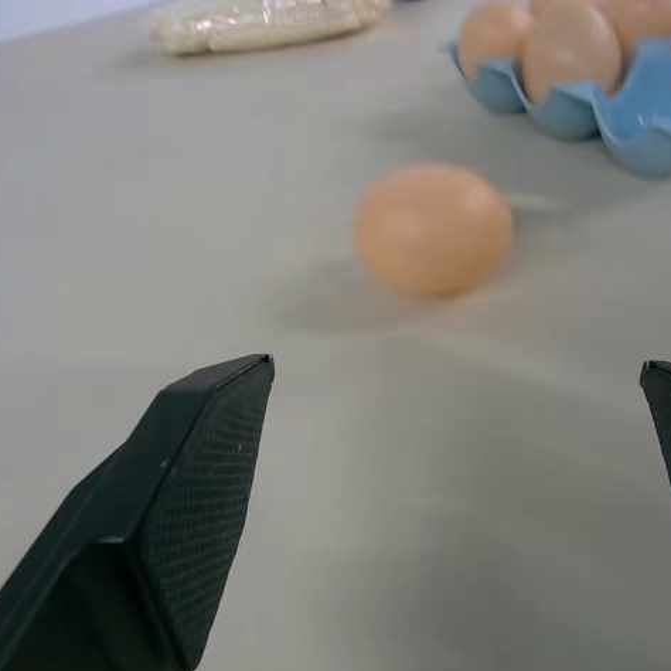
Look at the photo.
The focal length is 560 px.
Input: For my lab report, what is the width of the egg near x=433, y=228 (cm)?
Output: I'd estimate 4.9 cm.
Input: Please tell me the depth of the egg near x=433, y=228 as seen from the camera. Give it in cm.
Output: About 16.2 cm from the camera.
